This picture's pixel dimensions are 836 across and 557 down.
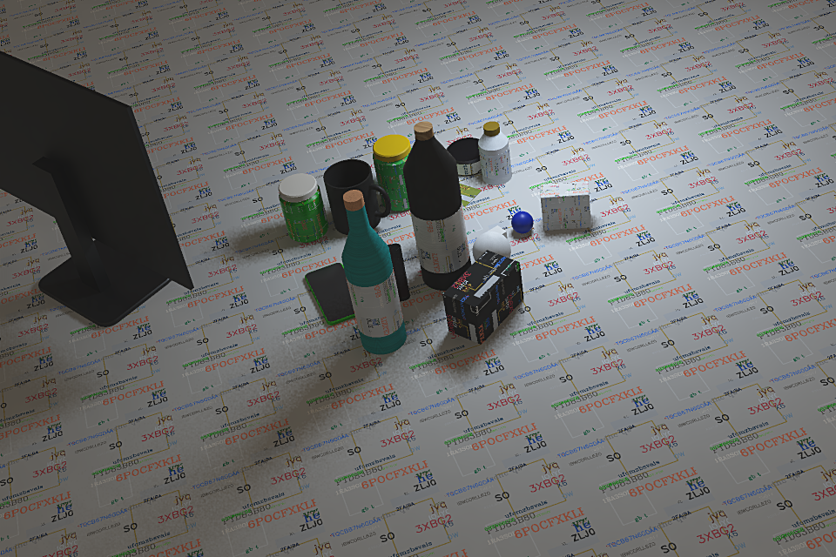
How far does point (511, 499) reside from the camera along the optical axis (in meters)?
1.751

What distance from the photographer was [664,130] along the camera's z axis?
236.3 cm

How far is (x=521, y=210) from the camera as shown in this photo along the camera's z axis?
2242 millimetres

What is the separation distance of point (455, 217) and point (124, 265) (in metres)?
0.660

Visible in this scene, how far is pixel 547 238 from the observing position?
2173 millimetres

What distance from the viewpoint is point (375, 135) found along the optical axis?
8.167ft

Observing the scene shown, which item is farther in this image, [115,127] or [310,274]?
[310,274]

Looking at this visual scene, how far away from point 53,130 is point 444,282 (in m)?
0.692

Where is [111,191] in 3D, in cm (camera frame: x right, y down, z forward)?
(-49.8, -14.2, 198.7)

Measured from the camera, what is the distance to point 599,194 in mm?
2245

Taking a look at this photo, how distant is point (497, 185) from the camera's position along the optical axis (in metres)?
2.307

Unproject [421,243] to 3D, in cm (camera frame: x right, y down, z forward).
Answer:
(0.7, -5.9, 205.2)

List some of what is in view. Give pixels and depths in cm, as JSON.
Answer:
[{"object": "mug", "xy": [349, 180], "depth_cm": 227.7}, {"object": "bottle", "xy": [371, 282], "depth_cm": 190.6}]

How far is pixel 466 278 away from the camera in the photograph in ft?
6.543

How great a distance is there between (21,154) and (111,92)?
2.130ft

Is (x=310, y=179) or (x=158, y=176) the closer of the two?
(x=310, y=179)

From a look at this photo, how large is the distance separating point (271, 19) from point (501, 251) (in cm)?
111.9

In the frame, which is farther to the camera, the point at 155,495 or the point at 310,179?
the point at 310,179
